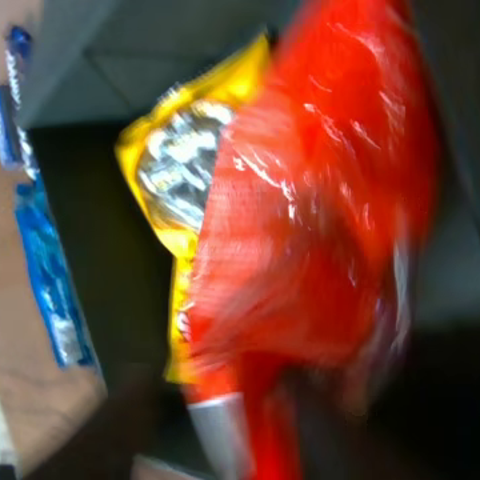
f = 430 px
Question: Is the gripper currently to the right of the yellow candy bag at (168, 142), so that it must move left? (yes/no)
Answer: yes

Question: how far to the yellow packet at (224, 87) from the fingertips
Measure in cm. Leave out the unit.
Answer: 14.2

Question: fingertips to the yellow candy bag at (168, 142), forward component along the gripper's pointing direction only? Measure in cm. Leave out the unit.
Answer: 14.5

Question: For alignment with the yellow candy bag at (168, 142), how much vertical motion in the tool frame does the gripper need? Measure in cm.
Answer: up: 2.5

